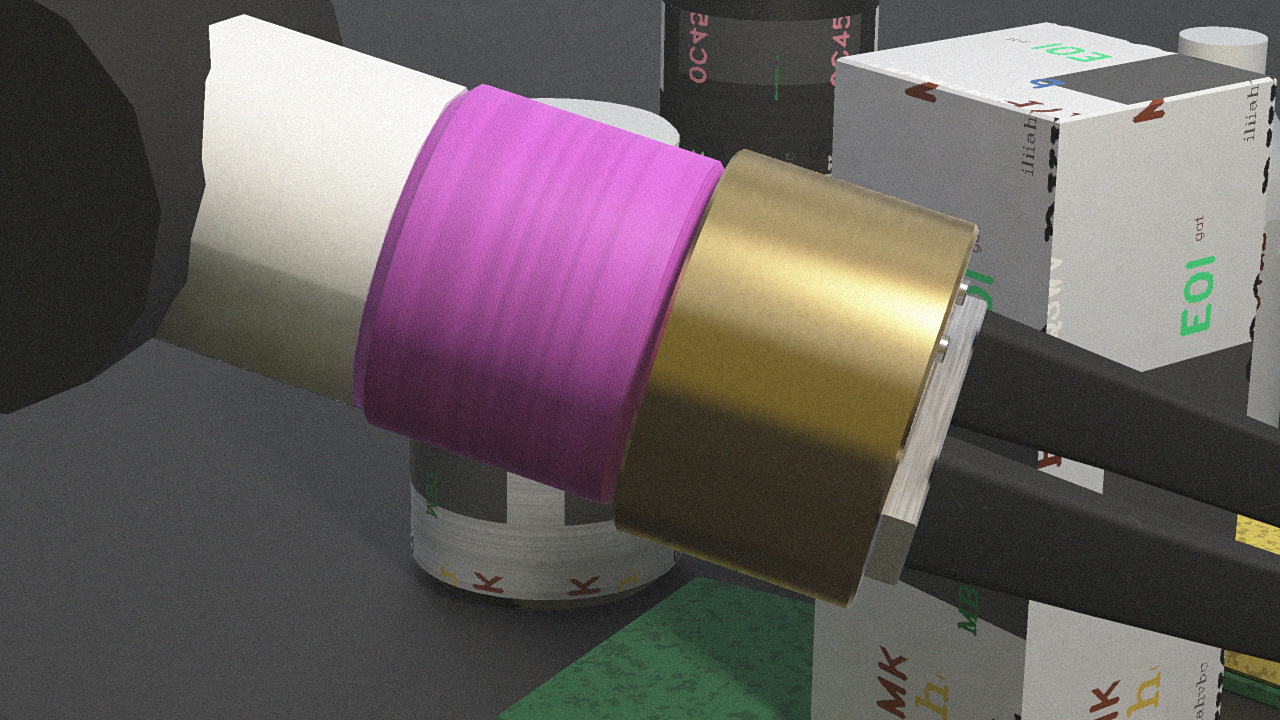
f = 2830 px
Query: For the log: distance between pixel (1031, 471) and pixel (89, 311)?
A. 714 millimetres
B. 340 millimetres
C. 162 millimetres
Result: C
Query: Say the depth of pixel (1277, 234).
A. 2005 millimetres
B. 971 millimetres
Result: B
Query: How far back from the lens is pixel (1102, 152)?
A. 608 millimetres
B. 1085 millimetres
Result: A
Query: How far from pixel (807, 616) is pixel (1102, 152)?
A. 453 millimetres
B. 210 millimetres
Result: B
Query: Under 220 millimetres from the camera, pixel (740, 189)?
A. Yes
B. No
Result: B
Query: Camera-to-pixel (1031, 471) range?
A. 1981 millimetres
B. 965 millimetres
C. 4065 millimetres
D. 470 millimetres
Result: D
